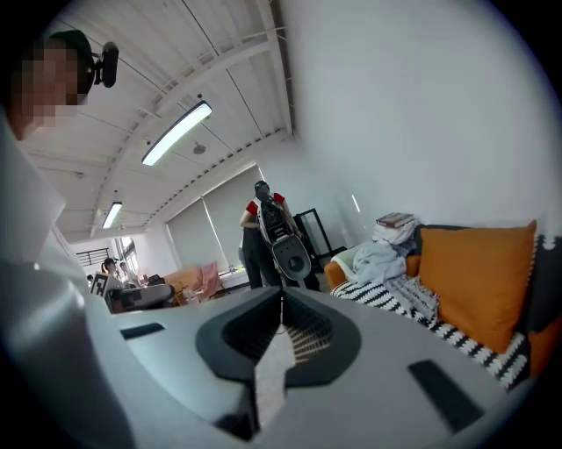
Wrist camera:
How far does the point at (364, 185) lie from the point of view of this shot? Approximately 1.13 metres.
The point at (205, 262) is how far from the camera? Approximately 3.19 metres.
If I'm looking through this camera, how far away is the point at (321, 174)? Approximately 2.35 metres.
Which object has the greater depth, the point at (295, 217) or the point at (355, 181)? The point at (295, 217).
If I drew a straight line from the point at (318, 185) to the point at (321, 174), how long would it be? Approximately 0.24 metres.
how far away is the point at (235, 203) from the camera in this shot Approximately 3.02 metres.
